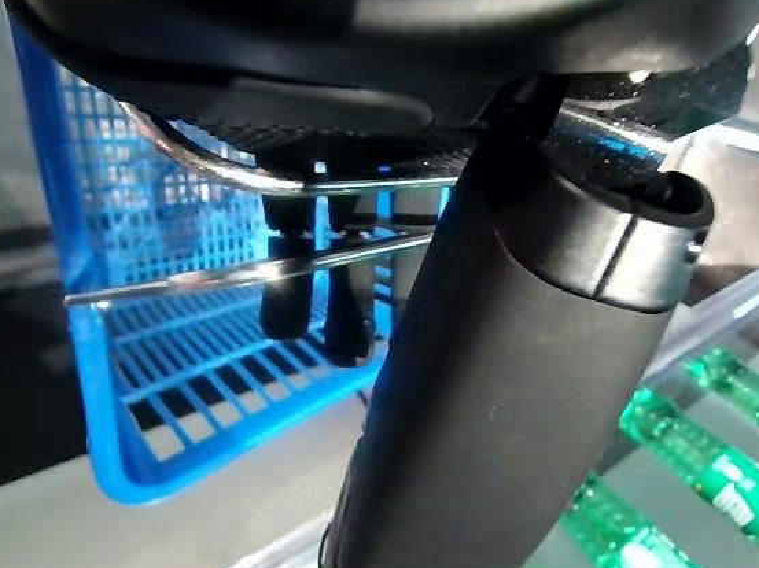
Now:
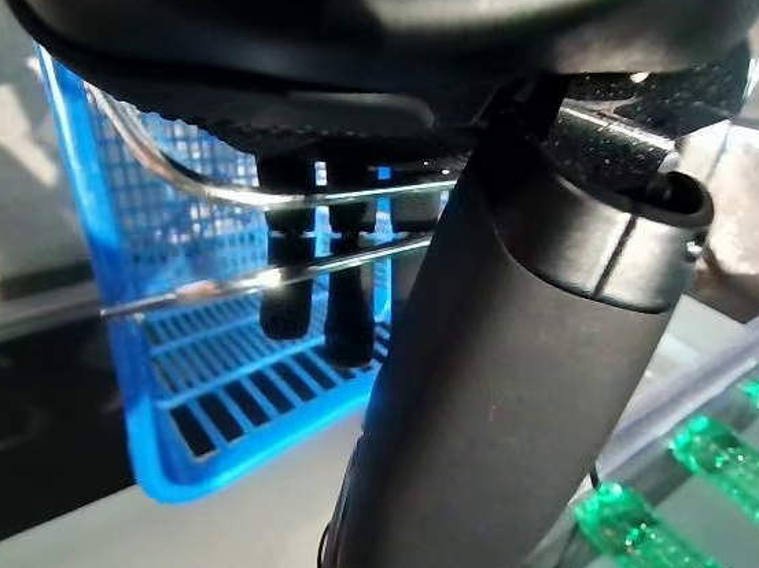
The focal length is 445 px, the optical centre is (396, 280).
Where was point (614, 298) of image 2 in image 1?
on the gripper
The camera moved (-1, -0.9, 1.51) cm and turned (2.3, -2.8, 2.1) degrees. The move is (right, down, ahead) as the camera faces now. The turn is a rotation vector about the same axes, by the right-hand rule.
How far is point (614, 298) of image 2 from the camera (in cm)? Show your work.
In image 1: it moves with the camera, so can't triangulate
Depth by eye ≈ 6.3 cm
